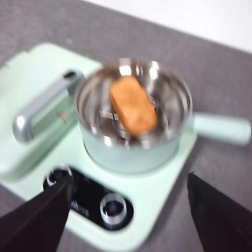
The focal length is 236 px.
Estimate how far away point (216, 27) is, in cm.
61.8
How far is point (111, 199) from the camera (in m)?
0.305
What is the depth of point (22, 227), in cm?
7.6
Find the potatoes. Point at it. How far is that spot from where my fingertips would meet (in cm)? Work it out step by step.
Where the fingertips would meet: at (131, 182), depth ≈ 12.3 cm
Potatoes: at (133, 104), depth ≈ 32.0 cm
Forward = object depth − fingertip depth = 32.0 − 12.3 = 19.7 cm
Right of the fingertips ≈ 0.5 cm
Down from the fingertips ≈ -5.7 cm
Total distance = √(forward² + right² + down²) = √(19.7² + 0.5² + (-5.7)²) = 20.5 cm
